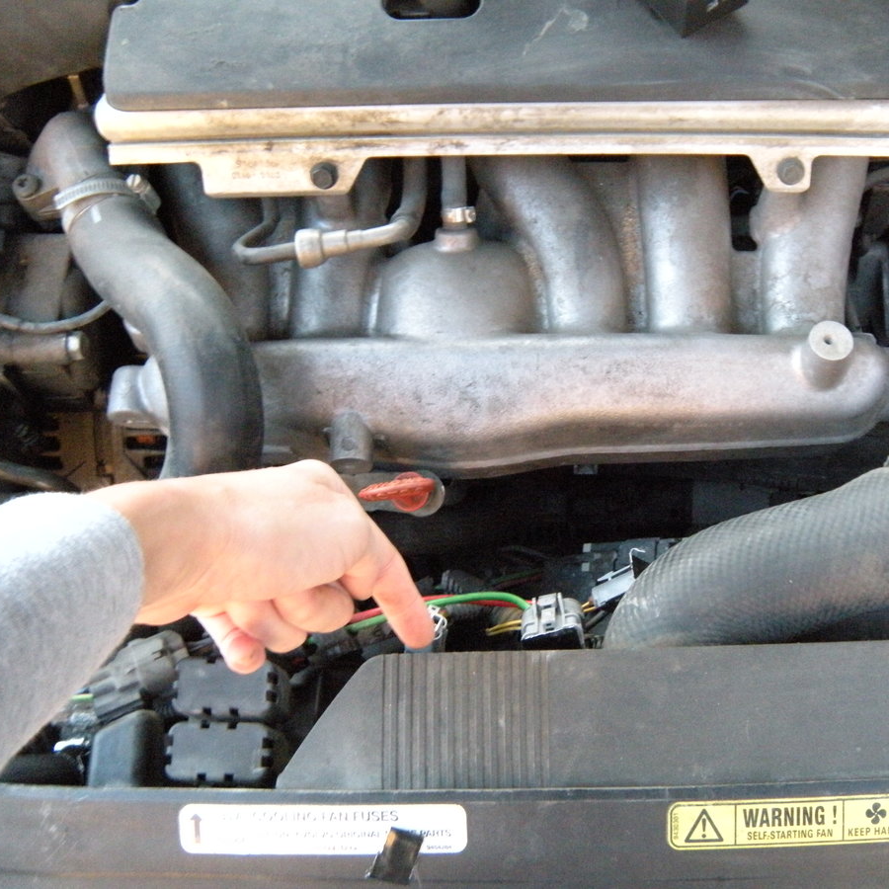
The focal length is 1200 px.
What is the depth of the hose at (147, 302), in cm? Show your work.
Edges: (57, 115), (238, 470)
Real size: about 21.6 cm
Apparent size = sqrt((238 - 57)^2 + (470 - 115)^2) = 398 px
Distance = focal length * real size / apparent size = 1200 * 21.6 / 398 = 65.1 cm
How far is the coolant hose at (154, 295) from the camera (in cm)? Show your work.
Edges: (57, 115), (237, 469)
Real size: about 21.6 cm
Apparent size = sqrt((237 - 57)^2 + (469 - 115)^2) = 397 px
Distance = focal length * real size / apparent size = 1200 * 21.6 / 397 = 65.3 cm
